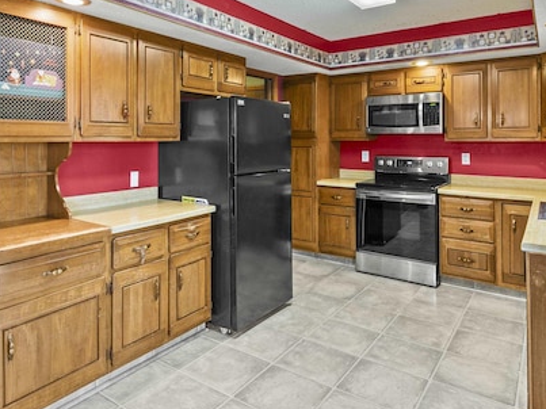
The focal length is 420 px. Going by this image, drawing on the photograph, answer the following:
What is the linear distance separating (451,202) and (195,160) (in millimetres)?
2527

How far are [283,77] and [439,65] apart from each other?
5.54 ft

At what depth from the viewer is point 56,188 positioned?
2516 mm

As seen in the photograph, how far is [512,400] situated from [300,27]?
3281 mm

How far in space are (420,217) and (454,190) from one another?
1.34ft

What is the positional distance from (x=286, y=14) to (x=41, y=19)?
6.67ft

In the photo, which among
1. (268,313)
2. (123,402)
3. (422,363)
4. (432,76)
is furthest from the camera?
(432,76)

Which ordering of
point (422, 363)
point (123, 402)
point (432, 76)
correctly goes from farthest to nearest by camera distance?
point (432, 76) → point (422, 363) → point (123, 402)

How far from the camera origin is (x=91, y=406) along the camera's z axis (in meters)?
2.27

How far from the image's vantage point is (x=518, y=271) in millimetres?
4020

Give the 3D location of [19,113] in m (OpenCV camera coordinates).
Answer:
(-1.36, -0.49, 2.12)

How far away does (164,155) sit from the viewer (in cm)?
335

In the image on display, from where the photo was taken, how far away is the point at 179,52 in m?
3.04

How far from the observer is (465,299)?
400cm

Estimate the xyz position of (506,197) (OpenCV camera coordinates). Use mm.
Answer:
(2037, -80, 3934)

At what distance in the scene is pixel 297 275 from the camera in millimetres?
4567

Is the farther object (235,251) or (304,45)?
(304,45)

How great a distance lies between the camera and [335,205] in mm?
4898

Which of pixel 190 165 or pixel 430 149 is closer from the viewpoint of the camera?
pixel 190 165

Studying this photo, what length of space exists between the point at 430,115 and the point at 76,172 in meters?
3.42

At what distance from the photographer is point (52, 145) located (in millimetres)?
2528

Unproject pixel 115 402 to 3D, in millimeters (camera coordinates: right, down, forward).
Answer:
(-867, 1080, 2322)

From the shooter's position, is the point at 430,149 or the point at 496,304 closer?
the point at 496,304
